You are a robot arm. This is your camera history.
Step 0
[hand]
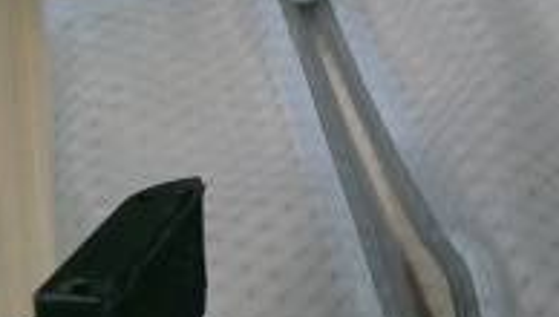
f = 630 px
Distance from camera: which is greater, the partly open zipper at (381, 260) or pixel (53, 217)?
pixel (53, 217)
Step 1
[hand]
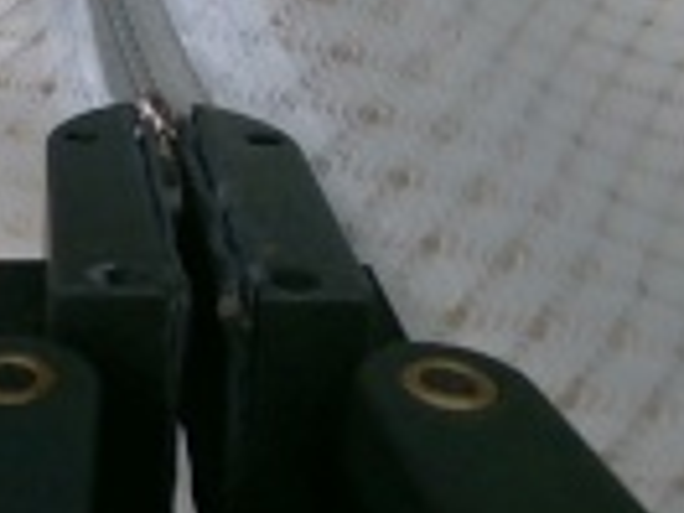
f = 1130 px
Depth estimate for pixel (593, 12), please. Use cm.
15.8
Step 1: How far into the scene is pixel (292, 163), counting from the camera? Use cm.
9.1
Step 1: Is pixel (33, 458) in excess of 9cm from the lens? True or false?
False.
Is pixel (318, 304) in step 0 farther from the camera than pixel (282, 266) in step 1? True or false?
True.
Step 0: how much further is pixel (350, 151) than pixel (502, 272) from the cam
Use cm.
2.5
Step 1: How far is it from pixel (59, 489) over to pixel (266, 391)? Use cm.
1.9
